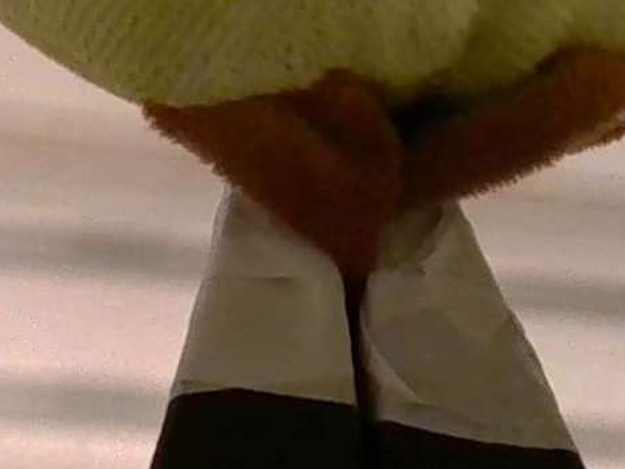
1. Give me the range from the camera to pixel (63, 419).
0.234 metres.
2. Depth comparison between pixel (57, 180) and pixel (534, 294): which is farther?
Pixel (534, 294).
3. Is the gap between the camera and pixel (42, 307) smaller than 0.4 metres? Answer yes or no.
Yes.
